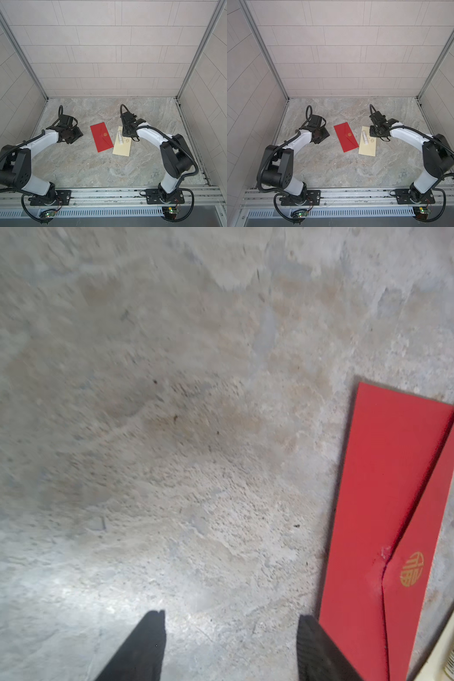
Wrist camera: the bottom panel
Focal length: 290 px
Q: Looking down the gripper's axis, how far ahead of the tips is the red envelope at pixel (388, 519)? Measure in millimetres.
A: About 93 mm, forward only.
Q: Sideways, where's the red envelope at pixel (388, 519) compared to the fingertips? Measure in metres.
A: 0.107 m to the right or so.
